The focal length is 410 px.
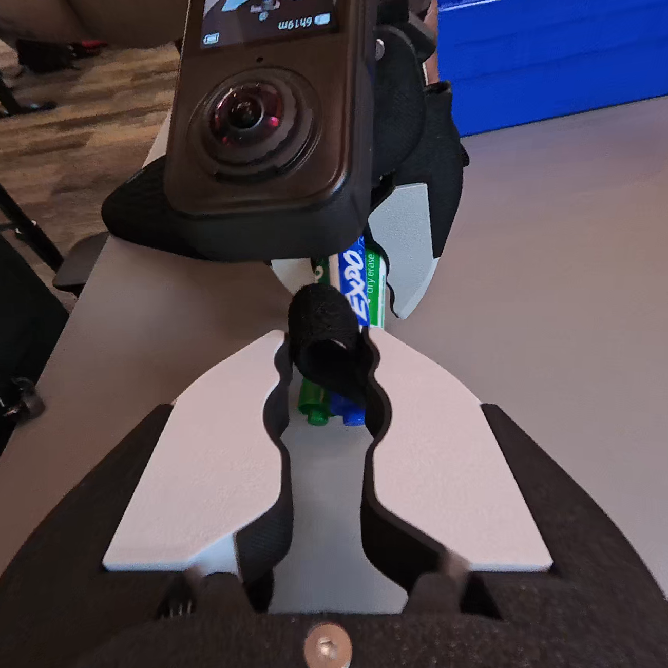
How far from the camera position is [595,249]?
0.28m

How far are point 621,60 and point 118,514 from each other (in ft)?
1.58

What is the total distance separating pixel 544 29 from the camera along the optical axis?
33.8cm

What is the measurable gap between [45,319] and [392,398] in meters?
0.30

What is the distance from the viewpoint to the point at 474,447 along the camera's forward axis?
8.2cm

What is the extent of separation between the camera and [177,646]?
47 millimetres

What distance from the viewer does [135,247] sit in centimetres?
35.8

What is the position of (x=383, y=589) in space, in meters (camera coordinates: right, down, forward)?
(0.021, 0.110, 0.168)

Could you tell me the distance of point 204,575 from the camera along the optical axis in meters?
0.06

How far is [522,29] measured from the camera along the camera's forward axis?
335mm

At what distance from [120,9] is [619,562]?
379 mm

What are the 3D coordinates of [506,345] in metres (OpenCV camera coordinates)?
(0.100, 0.008, 0.242)

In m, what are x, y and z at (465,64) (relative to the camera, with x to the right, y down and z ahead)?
(0.105, -0.213, 0.350)

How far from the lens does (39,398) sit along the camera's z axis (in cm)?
25.7

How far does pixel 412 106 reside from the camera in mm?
146
